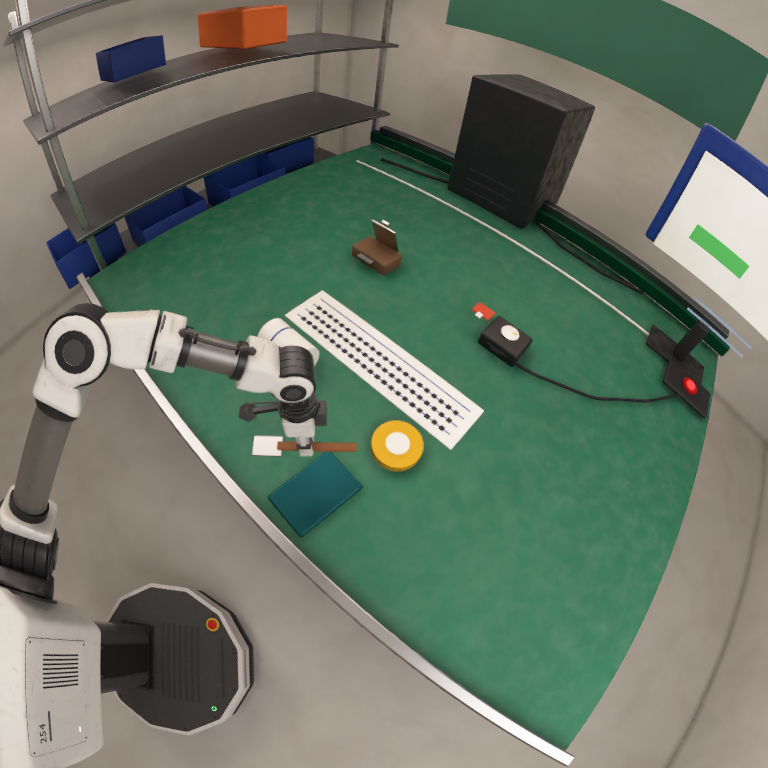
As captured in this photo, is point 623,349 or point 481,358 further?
point 623,349

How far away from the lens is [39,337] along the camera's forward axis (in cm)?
191.1

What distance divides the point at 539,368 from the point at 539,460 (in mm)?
298

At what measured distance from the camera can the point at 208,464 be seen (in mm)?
812

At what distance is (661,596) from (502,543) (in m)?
1.471

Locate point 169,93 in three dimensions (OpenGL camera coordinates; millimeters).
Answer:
(-1356, 1836, -1778)

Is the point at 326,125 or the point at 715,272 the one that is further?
the point at 326,125

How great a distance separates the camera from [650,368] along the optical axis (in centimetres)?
116.8

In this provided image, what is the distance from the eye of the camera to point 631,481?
0.924m

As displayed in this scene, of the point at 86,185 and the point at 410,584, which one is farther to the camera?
the point at 86,185

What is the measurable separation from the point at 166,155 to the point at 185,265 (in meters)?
0.685

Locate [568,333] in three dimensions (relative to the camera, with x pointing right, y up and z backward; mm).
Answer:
(607, 166, -1204)

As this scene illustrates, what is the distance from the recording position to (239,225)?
53.14 inches

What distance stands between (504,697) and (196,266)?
149.4 cm

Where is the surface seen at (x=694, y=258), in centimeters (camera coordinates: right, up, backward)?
(100.0, 40.4, -96.1)

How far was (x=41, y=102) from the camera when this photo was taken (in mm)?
633

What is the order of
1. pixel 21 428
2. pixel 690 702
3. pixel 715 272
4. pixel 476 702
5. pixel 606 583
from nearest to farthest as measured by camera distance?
1. pixel 476 702
2. pixel 606 583
3. pixel 715 272
4. pixel 690 702
5. pixel 21 428

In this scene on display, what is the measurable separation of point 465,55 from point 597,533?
2859 millimetres

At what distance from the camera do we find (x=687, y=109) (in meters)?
1.089

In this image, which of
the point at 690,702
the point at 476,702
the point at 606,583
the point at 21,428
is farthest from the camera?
the point at 21,428

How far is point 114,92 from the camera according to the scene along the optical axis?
90.1 centimetres

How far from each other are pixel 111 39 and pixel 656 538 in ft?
10.695

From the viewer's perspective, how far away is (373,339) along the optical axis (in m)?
1.093
